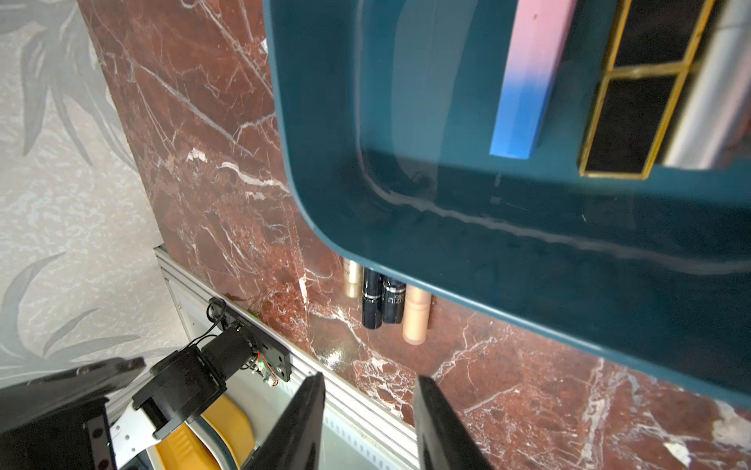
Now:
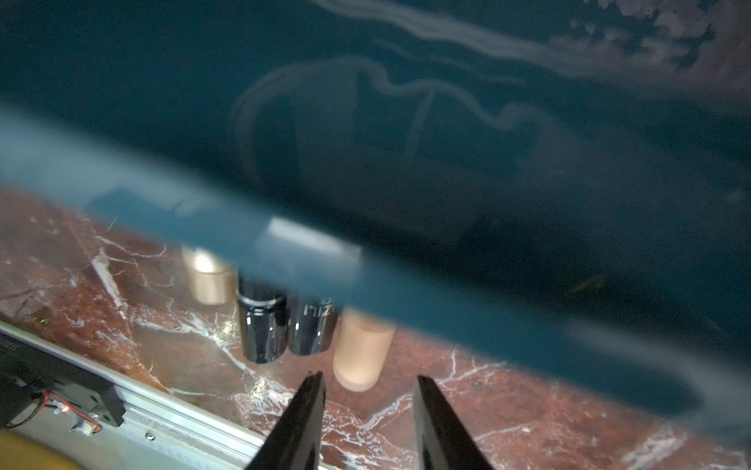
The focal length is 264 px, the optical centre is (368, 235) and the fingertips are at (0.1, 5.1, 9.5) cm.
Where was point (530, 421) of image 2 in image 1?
[516, 383]
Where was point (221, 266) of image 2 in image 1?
[357, 280]
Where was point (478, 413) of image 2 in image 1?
[486, 376]
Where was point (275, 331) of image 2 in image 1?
[377, 315]
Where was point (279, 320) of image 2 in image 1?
[378, 307]
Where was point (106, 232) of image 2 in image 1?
[308, 266]
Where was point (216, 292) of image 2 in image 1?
[353, 292]
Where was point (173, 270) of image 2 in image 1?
[333, 284]
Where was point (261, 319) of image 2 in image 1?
[371, 305]
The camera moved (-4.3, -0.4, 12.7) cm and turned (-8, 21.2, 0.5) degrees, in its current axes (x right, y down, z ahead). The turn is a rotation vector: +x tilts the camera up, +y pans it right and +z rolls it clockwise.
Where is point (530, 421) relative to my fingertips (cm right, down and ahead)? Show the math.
Same point in image 1: (516, 383)
Lens distortion: small
Without the rotation = (516, 383) rotated by (8, -21.2, -0.5) degrees = (401, 323)
Parallax in x = 401 - 530 = -129 px
Pixels from centre = 401 - 368 = 33 px
Depth = (focal length × move right - pixels from centre × move ahead) / parallax = (264 × (-4.3) - 33 × 12.7) / (-129) = (-1135.2 - 419.1) / (-129) = -1554.3 / (-129) = 12.0 cm
Right of the camera ≈ 7.4 cm
Down from the camera ≈ 7.9 cm
Offset = (right, down, depth) - fingertips = (7.4, 7.9, 12.0) - (0.1, 5.1, 9.5) = (7.3, 2.8, 2.5) cm
Is that point where the fingertips would close? no
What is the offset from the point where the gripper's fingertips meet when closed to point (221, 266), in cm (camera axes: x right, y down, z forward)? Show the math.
Same point in image 1: (357, 280)
Lens distortion: small
Without the rotation = (357, 280) rotated by (8, -21.2, -0.5) degrees = (254, 245)
Parallax in x = 254 - 221 = 33 px
Pixels from centre = 254 - 368 = -114 px
Depth = (focal length × move right - pixels from centre × move ahead) / parallax = (264 × (-4.3) - (-114) × 12.7) / 33 = (-1135.2 - (-1447.8)) / 33 = 312.6 / 33 = 9.5 cm
Right of the camera = (x - centre x) × depth / focal length = (221 - 368) × 9.5 / 264 = -5.3 cm
Down from the camera = (y - centre y) × depth / focal length = (266 - 235) × 9.5 / 264 = 1.1 cm
Offset = (right, down, depth) - fingertips = (-5.3, 1.1, 9.5) - (0.1, 5.1, 9.5) = (-5.4, -4.0, 0.0) cm
Is that point where the fingertips would close? no
